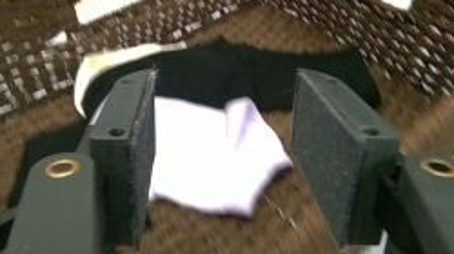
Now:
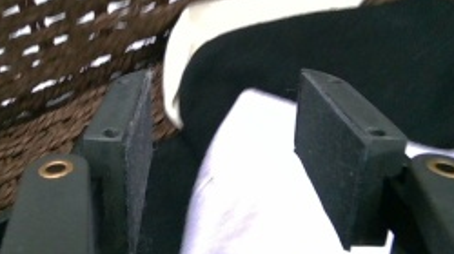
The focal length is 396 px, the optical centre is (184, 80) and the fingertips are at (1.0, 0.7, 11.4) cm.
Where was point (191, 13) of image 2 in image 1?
[90, 60]
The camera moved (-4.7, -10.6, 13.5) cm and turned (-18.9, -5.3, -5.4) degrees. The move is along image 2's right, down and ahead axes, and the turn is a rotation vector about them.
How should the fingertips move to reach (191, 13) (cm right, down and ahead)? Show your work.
Match in image 1: (90, 60)
Lens distortion: small
Corrected for the turn = (90, 60) rotated by (18.9, 5.3, 5.4) degrees = (131, -84)
Shift in y = -84 - 13 = -97 px
Pixels from centre = -84 - 80 = -164 px
Depth = (focal length * move down - pixels from centre * move ahead) / shift = (396 * (-10.6) - (-164) * 13.5) / (-97) = (-4197.6 - (-2214)) / (-97) = -1983.6 / (-97) = 20.4 cm
Right of the camera = (x - centre x) * depth / focal length = (191 - 184) * 20.4 / 396 = 0.4 cm
Down from the camera = (y - centre y) * depth / focal length = (13 - 80) * 20.4 / 396 = -3.5 cm
From the fingertips = (right, down, depth) - fingertips = (0.4, -3.5, 20.4) - (1.0, 0.7, 11.4) = (-0.6, -4.2, 9.0) cm
Would closing now pinch that exact spot? no
